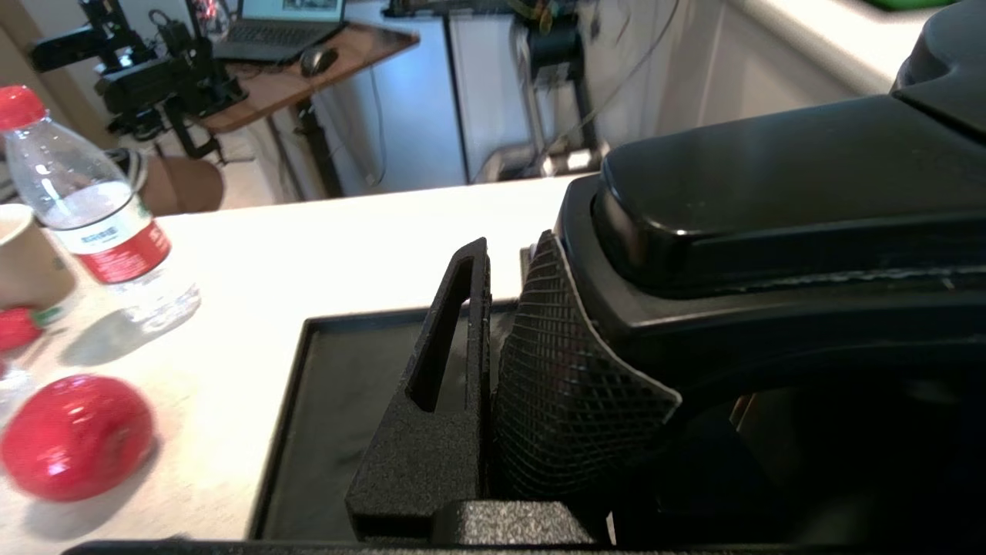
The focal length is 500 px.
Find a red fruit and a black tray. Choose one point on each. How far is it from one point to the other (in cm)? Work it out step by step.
Red fruit: at (80, 430), depth ~ 31.1 cm
Black tray: at (354, 348), depth ~ 41.6 cm
Gap across the image ~ 15.0 cm
Depth gap = 41.6 - 31.1 = 10.5 cm
Straight-line distance = sqrt(gap across the image**2 + depth gap**2) = sqrt(15.0**2 + 10.5**2) = 18.3 cm
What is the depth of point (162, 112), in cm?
95.0
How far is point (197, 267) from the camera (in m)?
0.521
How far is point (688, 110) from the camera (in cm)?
139.8
